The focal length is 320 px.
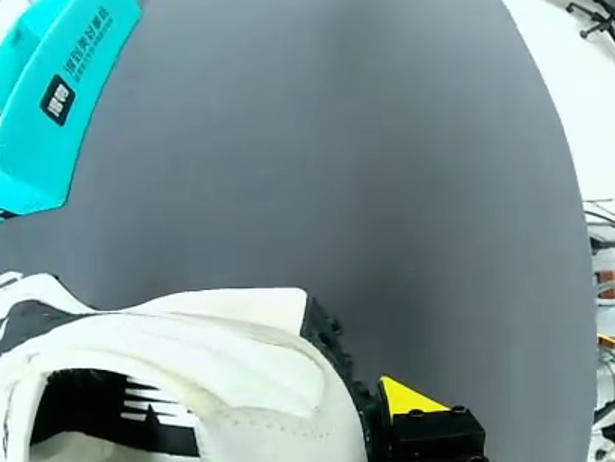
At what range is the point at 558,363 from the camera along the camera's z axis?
0.254 m

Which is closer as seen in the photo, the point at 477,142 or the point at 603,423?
the point at 477,142

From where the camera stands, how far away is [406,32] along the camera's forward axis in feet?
1.248

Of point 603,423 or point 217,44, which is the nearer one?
point 217,44

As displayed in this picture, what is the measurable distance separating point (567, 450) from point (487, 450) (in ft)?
0.432

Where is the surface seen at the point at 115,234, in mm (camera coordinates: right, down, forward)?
(-230, -1, 330)

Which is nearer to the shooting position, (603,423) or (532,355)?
(532,355)

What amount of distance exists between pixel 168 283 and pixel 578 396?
49.3 centimetres

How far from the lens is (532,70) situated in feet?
1.167

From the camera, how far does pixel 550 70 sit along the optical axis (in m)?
1.317

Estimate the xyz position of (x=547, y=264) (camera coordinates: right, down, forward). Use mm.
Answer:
(270, 34, 284)

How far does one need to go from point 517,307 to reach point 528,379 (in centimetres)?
8.4

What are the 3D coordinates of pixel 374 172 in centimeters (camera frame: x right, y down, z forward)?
(6.9, -6.1, 32.5)

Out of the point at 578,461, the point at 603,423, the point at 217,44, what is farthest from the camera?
the point at 603,423

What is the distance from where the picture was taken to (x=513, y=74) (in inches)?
13.94

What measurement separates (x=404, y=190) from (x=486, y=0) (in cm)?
45.7

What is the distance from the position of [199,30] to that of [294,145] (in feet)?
0.930

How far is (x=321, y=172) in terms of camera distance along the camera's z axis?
0.329 meters

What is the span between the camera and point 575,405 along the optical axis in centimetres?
23.6

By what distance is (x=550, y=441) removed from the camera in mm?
228

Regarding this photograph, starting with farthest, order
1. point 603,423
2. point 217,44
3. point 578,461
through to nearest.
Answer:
point 603,423
point 217,44
point 578,461

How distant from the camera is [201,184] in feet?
1.101

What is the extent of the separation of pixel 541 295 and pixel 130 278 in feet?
1.506
